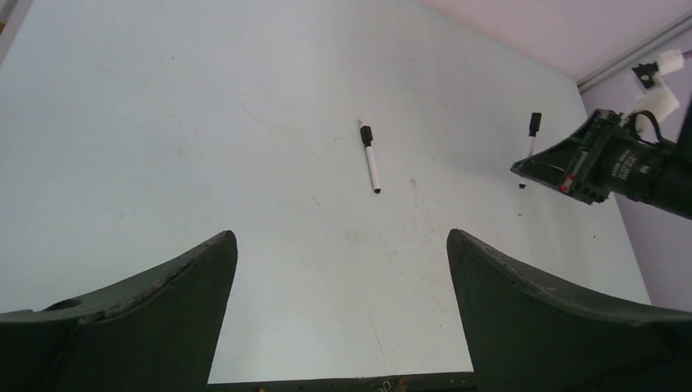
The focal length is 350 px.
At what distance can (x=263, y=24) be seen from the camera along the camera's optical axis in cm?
52.1

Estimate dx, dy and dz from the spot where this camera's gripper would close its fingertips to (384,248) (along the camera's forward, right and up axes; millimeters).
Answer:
(326, 51, -52)

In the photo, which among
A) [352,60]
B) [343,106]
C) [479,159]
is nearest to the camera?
[343,106]

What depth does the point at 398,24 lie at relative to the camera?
67.8 cm

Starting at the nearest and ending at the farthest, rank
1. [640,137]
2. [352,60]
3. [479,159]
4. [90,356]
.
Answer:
[90,356], [640,137], [352,60], [479,159]

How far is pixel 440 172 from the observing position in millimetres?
579

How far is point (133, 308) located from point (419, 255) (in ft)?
1.481

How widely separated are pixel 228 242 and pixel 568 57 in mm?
1055

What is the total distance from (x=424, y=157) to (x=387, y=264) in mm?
201

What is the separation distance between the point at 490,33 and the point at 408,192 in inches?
21.66

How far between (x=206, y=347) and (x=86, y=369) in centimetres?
5.6

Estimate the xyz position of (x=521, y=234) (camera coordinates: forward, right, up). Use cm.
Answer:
(61.6, 30.6, -6.7)

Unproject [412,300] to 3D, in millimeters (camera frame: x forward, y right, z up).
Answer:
(467, 85, -137)

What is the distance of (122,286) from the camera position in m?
0.089

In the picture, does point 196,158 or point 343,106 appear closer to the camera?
point 196,158

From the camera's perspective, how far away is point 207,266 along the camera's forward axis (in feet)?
0.381

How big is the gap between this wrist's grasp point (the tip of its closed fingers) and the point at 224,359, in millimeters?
269

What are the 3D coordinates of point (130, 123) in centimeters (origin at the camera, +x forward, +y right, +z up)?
(38.3, -23.9, 8.0)

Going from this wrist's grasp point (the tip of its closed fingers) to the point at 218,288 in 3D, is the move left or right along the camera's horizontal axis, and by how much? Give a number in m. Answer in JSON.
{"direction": "left", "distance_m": 0.044}

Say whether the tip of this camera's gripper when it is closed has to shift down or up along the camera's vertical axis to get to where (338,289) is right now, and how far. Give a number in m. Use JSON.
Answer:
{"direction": "down", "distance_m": 0.094}

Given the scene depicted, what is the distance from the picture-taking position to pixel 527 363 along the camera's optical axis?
0.084 meters

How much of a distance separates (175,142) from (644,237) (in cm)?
97.5

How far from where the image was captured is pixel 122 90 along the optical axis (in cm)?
39.2

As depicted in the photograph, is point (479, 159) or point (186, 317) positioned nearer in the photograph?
point (186, 317)

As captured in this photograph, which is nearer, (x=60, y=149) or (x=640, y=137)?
(x=60, y=149)

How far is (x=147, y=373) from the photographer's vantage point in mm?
81

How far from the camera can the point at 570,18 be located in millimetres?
798
